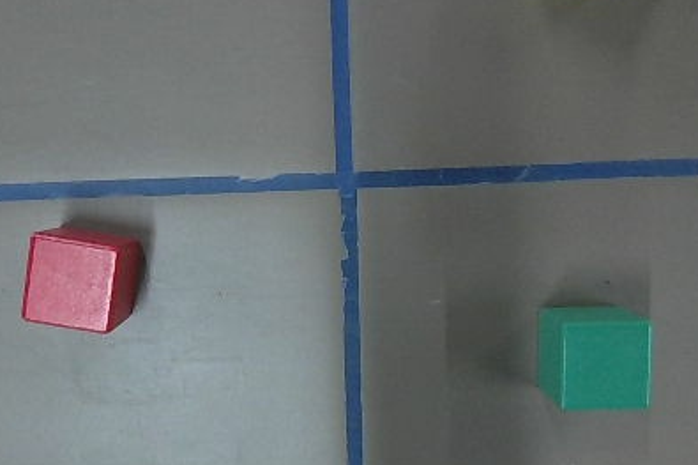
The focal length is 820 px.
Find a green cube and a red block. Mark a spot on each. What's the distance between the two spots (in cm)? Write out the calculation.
Green cube: at (594, 349), depth ≈ 44.2 cm
Red block: at (83, 274), depth ≈ 44.0 cm
Difference across the image ≈ 27.8 cm
Depth difference = 44.2 − 44.0 = 0.2 cm
Straight-line distance = √(difference across the image² + depth difference²) = √(27.8² + 0.2²) = 27.8 cm
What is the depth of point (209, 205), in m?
0.483
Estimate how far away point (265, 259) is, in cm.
48.7
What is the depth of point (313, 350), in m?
0.495
